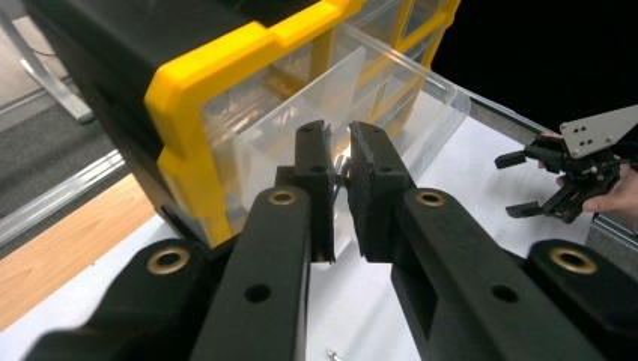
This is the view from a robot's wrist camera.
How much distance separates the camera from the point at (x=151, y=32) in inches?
6.2 in.
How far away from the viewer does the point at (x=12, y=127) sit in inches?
53.0 in.
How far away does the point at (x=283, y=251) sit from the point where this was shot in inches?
2.5 in.
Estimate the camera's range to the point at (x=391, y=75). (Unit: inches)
8.5 in.
